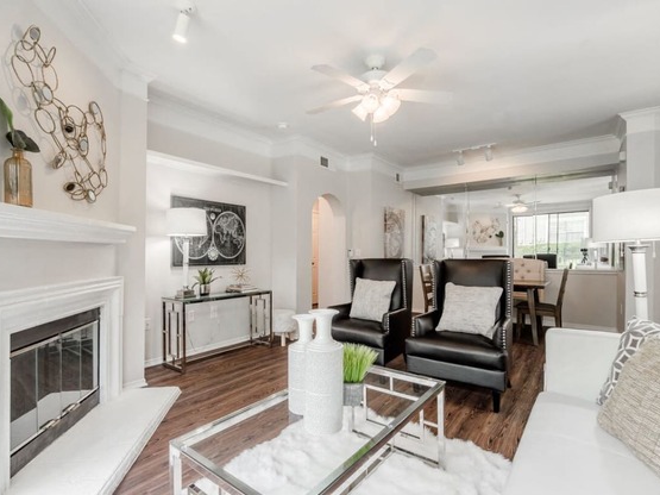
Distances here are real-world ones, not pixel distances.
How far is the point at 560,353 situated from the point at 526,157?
405cm

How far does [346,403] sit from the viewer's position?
161cm

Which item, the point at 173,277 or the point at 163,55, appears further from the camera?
the point at 173,277

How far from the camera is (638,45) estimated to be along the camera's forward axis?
2.57 m

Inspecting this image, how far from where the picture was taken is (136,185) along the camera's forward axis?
2824 mm

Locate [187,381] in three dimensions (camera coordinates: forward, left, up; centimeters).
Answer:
(305, 124, -116)

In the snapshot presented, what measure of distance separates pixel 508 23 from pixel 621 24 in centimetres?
73

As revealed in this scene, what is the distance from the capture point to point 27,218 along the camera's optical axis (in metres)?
1.48

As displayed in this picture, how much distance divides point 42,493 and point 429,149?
16.7ft

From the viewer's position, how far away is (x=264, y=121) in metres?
3.99

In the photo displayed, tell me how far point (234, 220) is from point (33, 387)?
267 centimetres

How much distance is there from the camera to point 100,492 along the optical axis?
61.1 inches

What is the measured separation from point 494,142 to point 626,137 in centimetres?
132

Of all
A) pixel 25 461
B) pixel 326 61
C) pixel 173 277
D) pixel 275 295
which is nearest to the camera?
pixel 25 461

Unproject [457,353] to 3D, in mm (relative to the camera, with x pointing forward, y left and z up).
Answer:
(2614, -923, -776)

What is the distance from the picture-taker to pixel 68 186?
2054 millimetres

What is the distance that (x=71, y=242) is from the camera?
203 centimetres

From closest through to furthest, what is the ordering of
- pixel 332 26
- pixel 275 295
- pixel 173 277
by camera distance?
pixel 332 26 < pixel 173 277 < pixel 275 295

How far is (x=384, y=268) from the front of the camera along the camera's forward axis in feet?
12.3

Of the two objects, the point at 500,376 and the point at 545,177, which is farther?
the point at 545,177

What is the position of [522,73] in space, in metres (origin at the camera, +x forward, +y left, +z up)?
(2.93, -1.56, 1.41)

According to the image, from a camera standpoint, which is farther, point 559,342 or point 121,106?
point 121,106

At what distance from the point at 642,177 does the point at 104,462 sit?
515 cm
